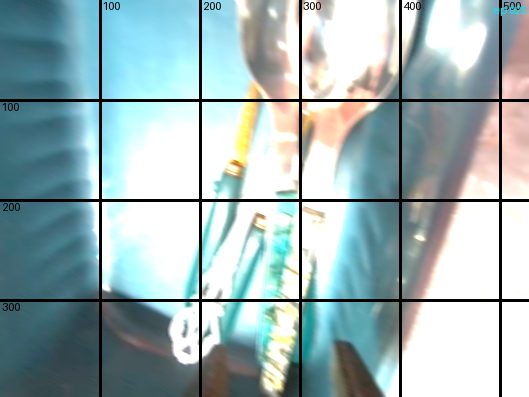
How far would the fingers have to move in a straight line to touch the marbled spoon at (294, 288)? The gap is 5 cm.
